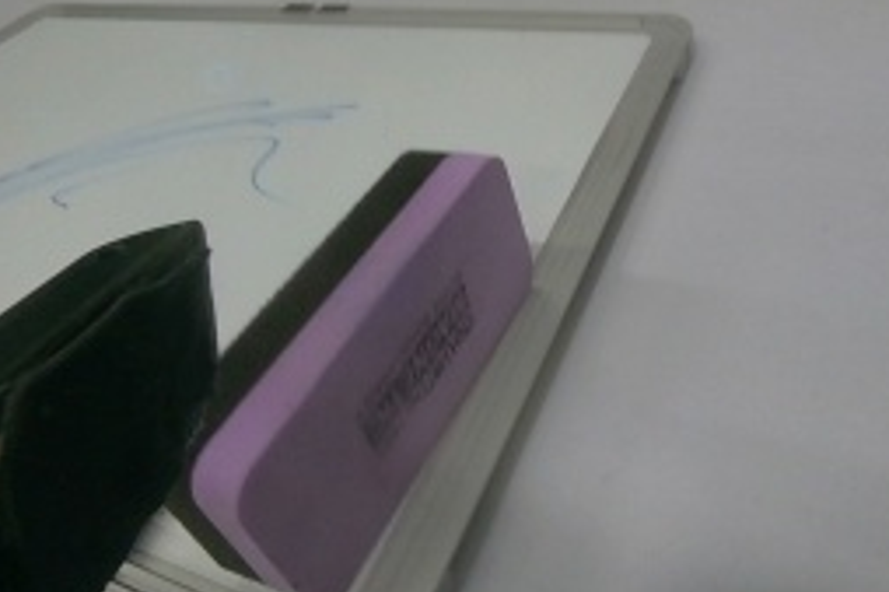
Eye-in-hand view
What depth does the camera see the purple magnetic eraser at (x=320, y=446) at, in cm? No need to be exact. 16
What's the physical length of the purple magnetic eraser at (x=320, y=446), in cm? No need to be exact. 11
